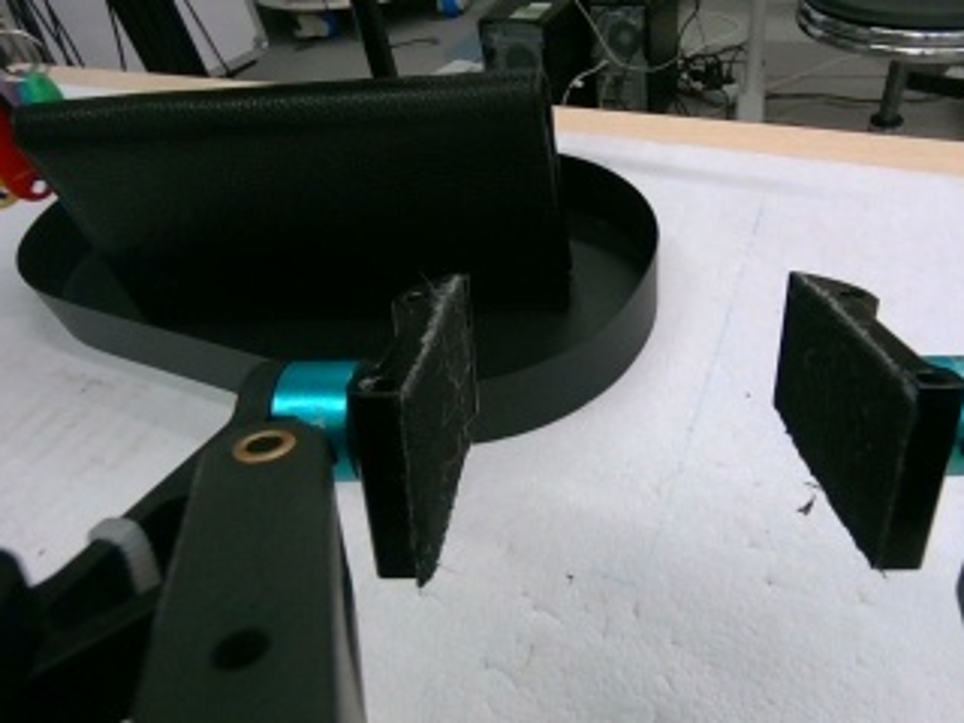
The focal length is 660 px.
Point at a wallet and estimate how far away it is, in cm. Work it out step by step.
Location: (272, 203)
Edge pixels: (68, 211), (558, 189)
Apparent size = sqrt((558 - 68)^2 + (211 - 189)^2) = 490 px
Actual size ≈ 18.6 cm
Depth = focal length * actual size / apparent size = 660 * 18.6 / 490 = 25.1 cm
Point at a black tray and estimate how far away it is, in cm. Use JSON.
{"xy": [537, 369], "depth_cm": 20.5}
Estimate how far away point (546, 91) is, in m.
0.21
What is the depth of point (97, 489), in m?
0.22
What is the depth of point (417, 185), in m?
0.23
